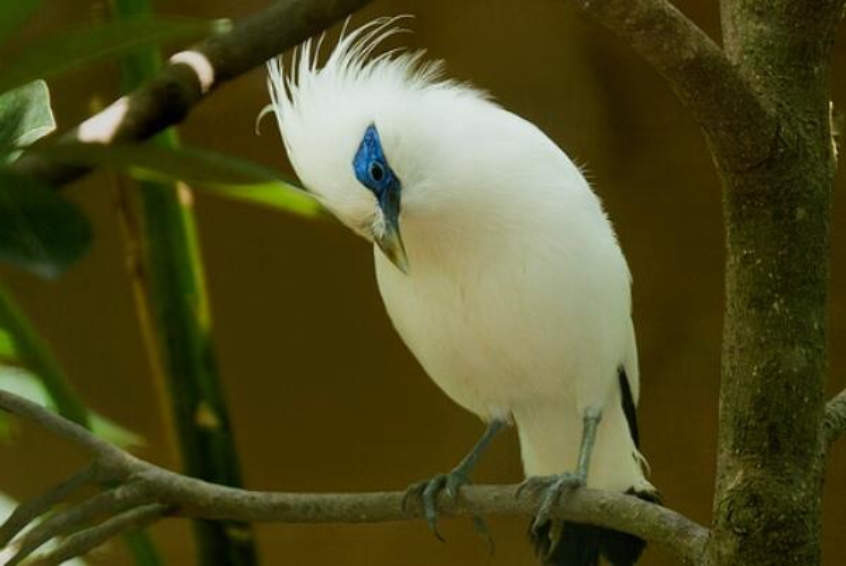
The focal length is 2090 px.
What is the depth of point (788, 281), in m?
1.09
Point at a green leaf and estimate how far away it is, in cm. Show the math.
Pixel: (195, 172)
Endpoints: (37, 150), (319, 203)
Size in the image = sqrt((319 - 37)^2 + (203 - 150)^2) = 287 px
Actual size ≈ 10.5 cm
Distance from the camera = focal length * actual size / size in the image = 2090 * 10.5 / 287 = 76.5 cm
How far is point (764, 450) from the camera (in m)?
1.10
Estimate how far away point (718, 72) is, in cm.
102.5
